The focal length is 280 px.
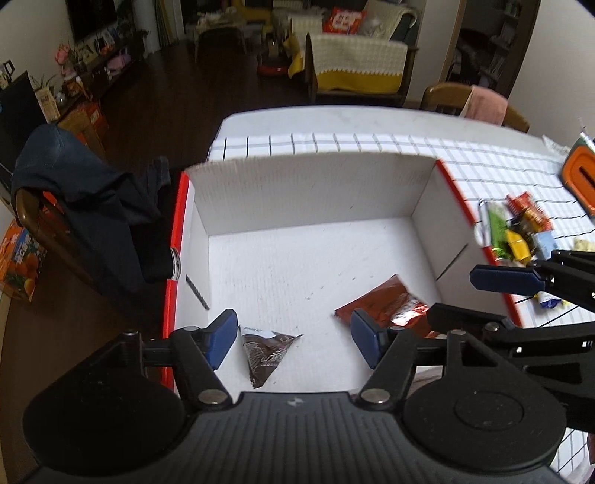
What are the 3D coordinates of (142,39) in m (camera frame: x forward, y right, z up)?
(2.753, -2.222, 3.054)

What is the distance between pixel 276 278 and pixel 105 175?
1.930 ft

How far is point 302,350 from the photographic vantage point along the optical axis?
269mm

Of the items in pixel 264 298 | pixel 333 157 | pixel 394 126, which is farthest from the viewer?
pixel 394 126

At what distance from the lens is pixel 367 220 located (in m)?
0.359

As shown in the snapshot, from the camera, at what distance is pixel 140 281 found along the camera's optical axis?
647mm

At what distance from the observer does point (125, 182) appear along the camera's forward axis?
24.62 inches

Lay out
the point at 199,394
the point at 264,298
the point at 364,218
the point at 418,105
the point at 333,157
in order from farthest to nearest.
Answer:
the point at 418,105
the point at 364,218
the point at 264,298
the point at 333,157
the point at 199,394

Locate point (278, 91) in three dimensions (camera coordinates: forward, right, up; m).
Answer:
(2.030, -0.130, 1.282)

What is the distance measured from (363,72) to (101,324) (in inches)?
85.70

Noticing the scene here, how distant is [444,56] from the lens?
161.7cm

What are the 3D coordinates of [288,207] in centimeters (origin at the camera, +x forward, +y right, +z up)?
(32.2, -0.7, 4.7)

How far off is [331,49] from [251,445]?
6.652 ft

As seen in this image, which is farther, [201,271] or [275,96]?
[275,96]

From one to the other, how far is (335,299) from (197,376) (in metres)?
0.244

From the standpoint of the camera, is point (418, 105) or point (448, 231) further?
point (418, 105)

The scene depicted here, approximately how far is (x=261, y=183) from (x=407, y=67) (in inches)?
82.37

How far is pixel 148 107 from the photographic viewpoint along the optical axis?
1977 millimetres

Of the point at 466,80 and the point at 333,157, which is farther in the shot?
the point at 466,80

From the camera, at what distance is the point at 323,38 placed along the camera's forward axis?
4.738 ft

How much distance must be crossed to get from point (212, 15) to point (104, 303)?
10.968ft

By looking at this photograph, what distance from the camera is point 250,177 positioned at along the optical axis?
0.280 metres

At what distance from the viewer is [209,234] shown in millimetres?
337
